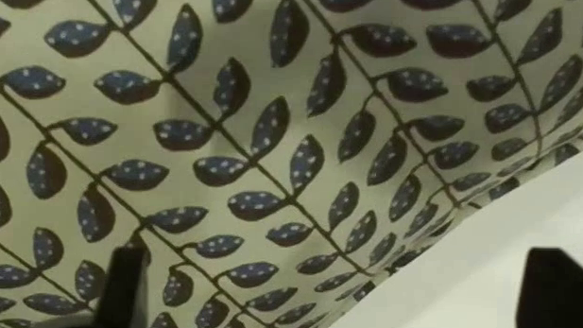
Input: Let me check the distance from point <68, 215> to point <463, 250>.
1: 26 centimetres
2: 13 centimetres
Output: 1
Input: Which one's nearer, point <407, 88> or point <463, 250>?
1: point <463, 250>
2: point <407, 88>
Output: 2
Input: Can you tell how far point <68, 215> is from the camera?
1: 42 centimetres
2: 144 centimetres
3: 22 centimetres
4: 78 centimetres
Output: 3
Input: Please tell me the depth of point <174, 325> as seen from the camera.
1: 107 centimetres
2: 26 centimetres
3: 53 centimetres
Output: 2
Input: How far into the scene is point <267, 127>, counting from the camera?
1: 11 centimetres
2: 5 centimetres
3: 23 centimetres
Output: 3
